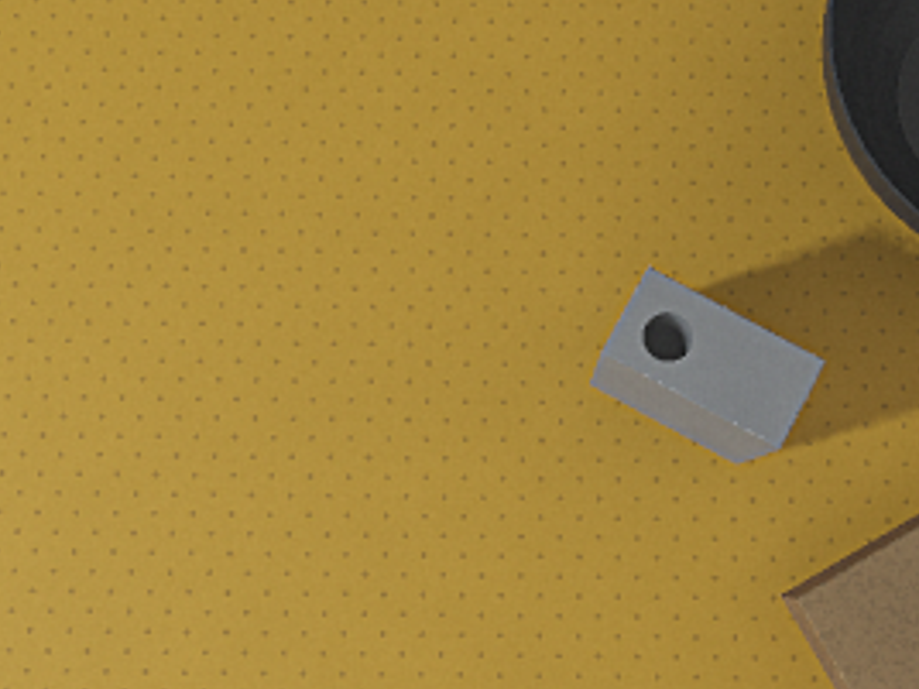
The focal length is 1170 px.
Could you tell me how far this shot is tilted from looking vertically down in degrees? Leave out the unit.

10

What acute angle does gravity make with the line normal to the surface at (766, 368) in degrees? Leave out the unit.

0

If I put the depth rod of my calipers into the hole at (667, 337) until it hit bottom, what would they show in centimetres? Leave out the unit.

1.8

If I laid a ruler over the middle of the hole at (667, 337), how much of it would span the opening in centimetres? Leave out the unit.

1.5

